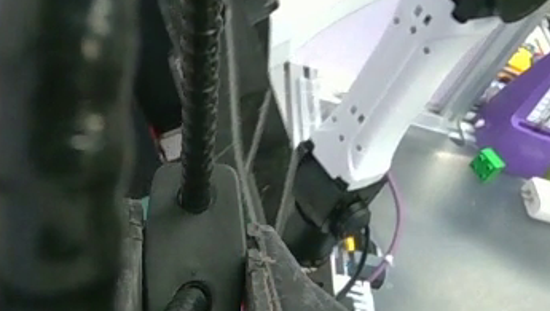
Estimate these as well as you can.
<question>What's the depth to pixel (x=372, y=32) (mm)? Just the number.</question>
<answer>938</answer>
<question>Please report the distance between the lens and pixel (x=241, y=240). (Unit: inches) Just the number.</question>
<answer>5.1</answer>
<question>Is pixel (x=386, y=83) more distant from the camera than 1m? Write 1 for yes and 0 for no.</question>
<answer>0</answer>
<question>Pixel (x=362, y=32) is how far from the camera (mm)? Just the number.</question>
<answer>939</answer>
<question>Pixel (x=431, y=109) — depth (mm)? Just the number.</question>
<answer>1026</answer>
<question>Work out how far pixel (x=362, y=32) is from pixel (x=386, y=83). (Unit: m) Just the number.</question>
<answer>0.399</answer>
